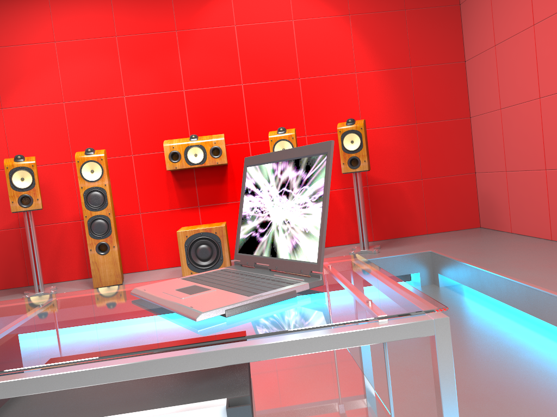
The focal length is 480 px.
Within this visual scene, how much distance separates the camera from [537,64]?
131 inches

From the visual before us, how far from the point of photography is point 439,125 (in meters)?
4.31

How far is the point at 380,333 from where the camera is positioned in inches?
28.3

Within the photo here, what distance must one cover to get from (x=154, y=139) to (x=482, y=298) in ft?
9.26

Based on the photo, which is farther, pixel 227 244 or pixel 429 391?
pixel 227 244

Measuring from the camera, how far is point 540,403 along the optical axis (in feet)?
5.67

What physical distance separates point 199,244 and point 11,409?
2.76m

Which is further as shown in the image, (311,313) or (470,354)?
(470,354)

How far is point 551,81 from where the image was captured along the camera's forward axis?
126 inches

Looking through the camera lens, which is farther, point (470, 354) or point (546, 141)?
point (546, 141)

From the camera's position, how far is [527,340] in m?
2.32

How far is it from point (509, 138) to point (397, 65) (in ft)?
3.77

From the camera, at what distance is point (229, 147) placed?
4.16 metres

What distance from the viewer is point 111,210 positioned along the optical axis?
141 inches

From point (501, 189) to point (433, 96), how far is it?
3.33 feet

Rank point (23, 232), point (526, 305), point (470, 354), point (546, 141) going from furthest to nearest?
1. point (23, 232)
2. point (546, 141)
3. point (526, 305)
4. point (470, 354)

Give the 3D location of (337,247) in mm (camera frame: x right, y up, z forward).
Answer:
(514, -344, 4205)

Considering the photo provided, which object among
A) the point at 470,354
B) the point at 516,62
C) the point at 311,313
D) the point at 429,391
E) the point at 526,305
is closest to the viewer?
the point at 311,313

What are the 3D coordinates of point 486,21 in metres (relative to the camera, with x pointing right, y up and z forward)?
(1.67, 1.51, 3.89)

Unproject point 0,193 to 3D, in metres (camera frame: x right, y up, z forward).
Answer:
(-2.32, 0.12, 4.02)

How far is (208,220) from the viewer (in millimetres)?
4181

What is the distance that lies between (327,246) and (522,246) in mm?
1576

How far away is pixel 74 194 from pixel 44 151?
43 centimetres
